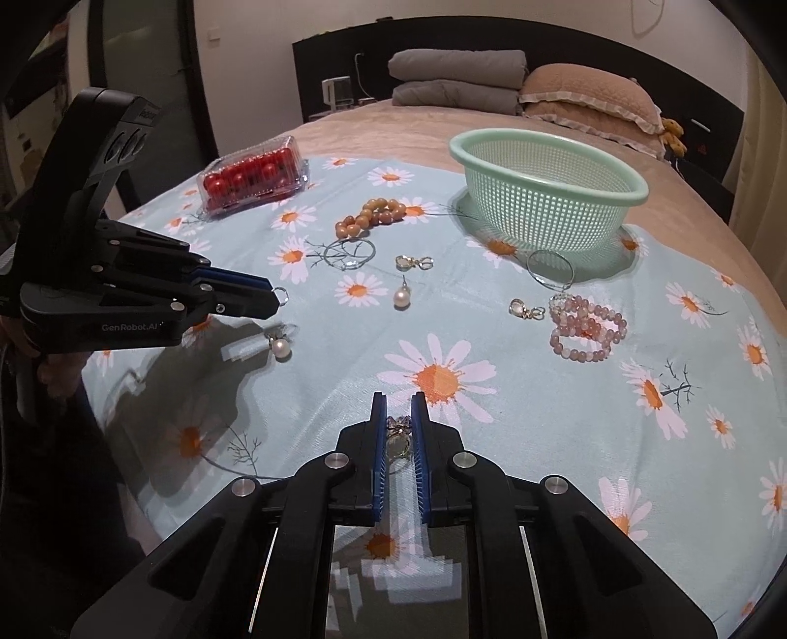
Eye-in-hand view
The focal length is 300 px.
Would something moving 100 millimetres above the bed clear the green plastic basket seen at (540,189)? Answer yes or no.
Yes.

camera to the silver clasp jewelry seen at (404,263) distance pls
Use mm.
Approx. 244 millimetres.

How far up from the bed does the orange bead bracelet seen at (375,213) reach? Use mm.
Approx. 15 millimetres.

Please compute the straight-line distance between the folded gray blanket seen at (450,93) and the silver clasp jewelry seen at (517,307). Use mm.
Approx. 1337 millimetres.

